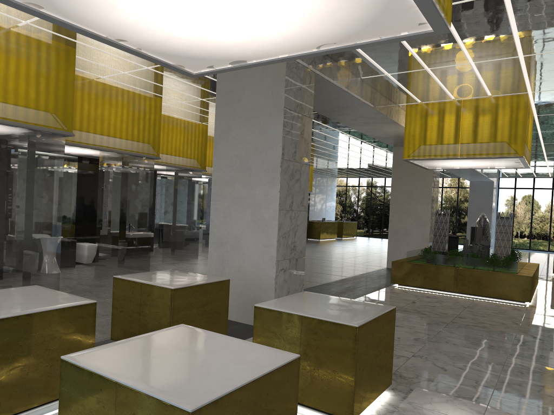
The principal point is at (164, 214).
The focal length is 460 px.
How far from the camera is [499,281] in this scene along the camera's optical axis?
1338 cm

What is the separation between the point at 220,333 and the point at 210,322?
397mm

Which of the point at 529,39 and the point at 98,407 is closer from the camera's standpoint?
the point at 98,407

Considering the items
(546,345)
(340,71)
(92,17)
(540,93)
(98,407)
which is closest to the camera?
(98,407)

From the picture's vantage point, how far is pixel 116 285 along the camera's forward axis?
7.52 meters

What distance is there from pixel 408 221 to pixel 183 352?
758 inches

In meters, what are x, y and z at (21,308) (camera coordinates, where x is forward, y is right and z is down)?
(5.07, -1.58, 1.03)

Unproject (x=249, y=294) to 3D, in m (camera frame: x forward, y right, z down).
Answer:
(9.41, 1.71, 1.63)

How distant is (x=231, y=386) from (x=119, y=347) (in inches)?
43.7

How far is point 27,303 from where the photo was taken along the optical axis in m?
5.29

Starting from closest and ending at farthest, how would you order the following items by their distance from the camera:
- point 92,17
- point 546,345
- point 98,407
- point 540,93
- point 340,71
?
point 98,407, point 92,17, point 546,345, point 340,71, point 540,93

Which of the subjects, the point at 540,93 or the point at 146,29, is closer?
the point at 146,29

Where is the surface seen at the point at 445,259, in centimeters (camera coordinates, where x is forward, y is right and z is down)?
(1457, 885, 141)

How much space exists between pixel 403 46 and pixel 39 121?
7891 mm

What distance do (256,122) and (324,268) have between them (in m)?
11.6

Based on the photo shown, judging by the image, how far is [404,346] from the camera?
8.36 metres

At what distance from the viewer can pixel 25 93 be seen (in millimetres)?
9850

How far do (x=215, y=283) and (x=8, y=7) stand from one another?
6328mm

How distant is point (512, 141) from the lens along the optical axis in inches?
510

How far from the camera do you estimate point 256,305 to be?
5847mm

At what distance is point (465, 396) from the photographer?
20.2 feet

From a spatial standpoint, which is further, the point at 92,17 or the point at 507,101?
the point at 507,101

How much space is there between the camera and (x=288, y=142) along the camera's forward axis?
9183mm
